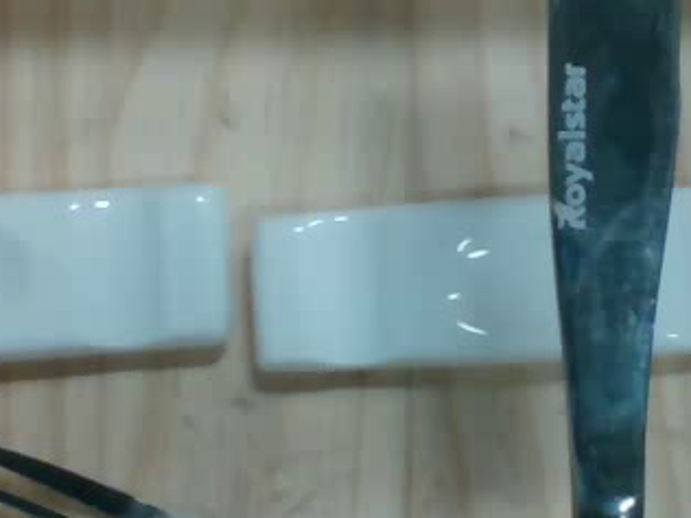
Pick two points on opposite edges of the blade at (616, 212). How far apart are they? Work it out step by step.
Physical span ~ 1.5 cm
Opposite edges: (552, 212), (668, 212)
Span in pixels = 668 - 552 = 116 px
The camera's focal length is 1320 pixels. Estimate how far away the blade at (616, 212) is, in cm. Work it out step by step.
Depth = focal length * physical span / span in pixels = 1320 * 1.5 / 116 = 17.1 cm
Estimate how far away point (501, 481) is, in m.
0.28
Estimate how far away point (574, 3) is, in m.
0.17
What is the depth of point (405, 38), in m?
0.29
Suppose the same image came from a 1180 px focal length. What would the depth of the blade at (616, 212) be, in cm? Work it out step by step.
Depth = focal length * physical span / span in pixels = 1180 * 1.5 / 116 = 15.3 cm
